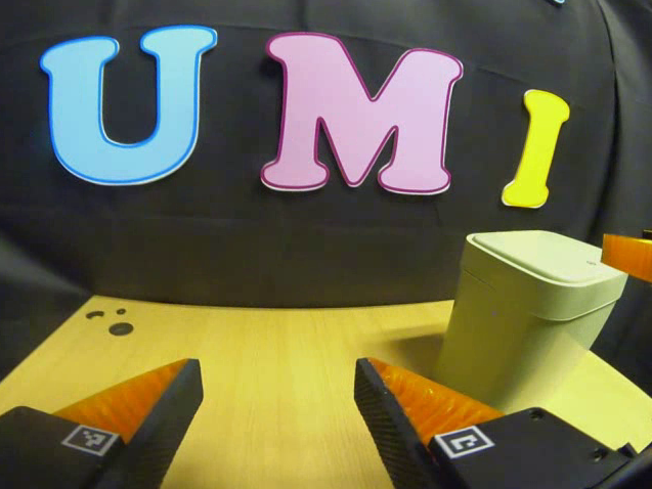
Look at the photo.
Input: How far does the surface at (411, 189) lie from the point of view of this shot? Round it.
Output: around 59 cm
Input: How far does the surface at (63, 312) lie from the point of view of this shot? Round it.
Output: around 59 cm
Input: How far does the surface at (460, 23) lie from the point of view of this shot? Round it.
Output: around 46 cm
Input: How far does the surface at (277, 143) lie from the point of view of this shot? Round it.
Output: around 53 cm
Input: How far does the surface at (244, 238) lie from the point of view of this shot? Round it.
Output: around 60 cm
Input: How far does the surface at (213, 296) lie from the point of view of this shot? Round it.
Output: around 66 cm
